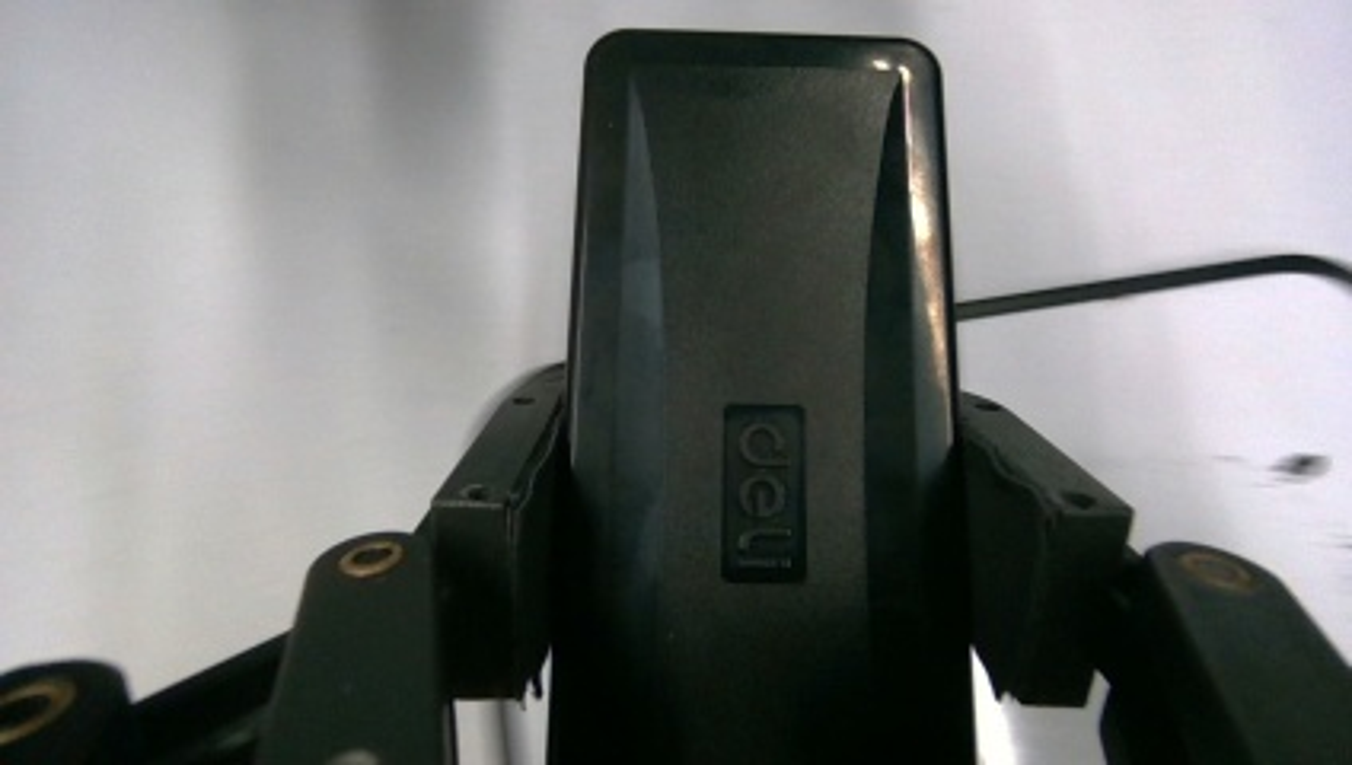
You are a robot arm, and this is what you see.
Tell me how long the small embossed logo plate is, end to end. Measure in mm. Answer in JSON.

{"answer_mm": 19}

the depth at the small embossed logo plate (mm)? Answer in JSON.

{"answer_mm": 77}

